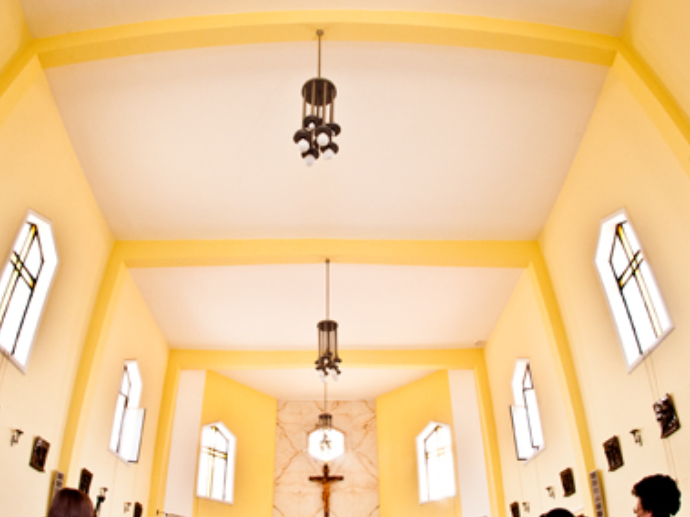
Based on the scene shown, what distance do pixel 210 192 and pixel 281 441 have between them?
9842mm

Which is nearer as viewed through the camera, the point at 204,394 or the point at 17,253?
the point at 17,253

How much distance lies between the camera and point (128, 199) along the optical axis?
8952 mm

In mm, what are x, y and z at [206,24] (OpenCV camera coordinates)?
(-1278, -2148, 6290)

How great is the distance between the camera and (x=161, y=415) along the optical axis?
12.7 m

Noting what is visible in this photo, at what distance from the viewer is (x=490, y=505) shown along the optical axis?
40.3 ft

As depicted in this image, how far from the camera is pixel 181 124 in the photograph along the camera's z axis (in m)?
7.66

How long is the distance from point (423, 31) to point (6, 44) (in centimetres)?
379

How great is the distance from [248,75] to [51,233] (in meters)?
2.92

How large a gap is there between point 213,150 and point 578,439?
5.86 meters

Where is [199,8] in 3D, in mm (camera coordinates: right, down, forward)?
(-1355, -2316, 6343)

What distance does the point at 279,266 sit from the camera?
35.2 ft

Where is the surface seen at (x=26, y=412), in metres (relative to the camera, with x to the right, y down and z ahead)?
(-3.55, 1.72, 7.36)

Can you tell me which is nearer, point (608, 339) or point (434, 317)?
point (608, 339)

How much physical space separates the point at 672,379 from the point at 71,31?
6720 mm

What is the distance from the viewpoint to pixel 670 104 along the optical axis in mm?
6074

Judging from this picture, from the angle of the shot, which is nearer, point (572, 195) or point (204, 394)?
point (572, 195)

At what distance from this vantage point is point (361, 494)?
16.5m

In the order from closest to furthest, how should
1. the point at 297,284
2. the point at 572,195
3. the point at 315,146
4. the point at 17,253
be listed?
the point at 315,146
the point at 17,253
the point at 572,195
the point at 297,284

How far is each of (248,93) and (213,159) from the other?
1222mm

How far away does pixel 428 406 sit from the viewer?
50.5 ft

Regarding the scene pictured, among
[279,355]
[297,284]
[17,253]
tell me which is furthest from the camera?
[279,355]

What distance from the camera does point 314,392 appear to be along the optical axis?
1692 cm
